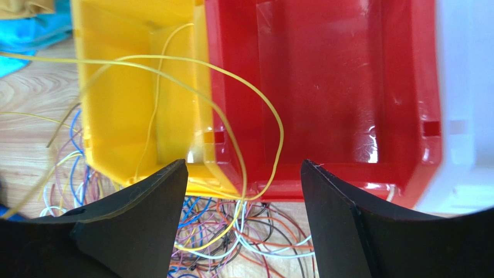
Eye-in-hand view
range to the yellow bin at [122, 28] from gripper tips (millimetres): 172
the blue cloth at [28, 34] ahead of fingertips along the approach axis (millimetres): 170
L/R of the blue cloth at [28, 34] w.r.t. gripper: left
